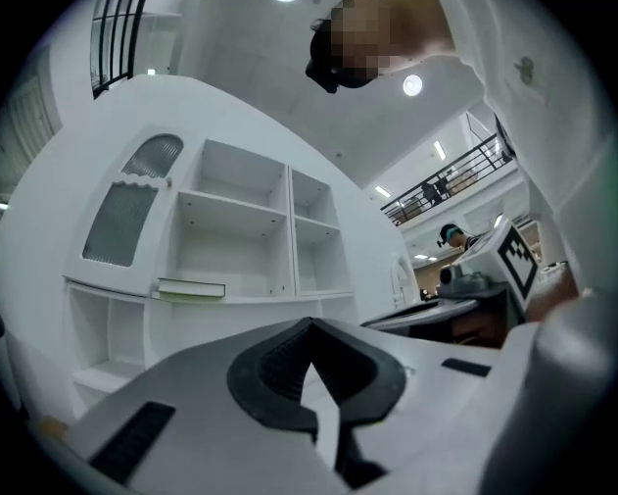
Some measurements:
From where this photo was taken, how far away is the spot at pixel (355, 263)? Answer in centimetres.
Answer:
119 cm.
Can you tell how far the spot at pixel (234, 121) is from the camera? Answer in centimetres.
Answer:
101 cm.
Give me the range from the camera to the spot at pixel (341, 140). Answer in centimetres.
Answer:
318 cm.
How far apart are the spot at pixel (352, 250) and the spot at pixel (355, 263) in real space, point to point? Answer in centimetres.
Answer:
11 cm.
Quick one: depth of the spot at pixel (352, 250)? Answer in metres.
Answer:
1.23 m.
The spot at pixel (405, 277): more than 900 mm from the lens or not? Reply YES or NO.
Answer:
YES.
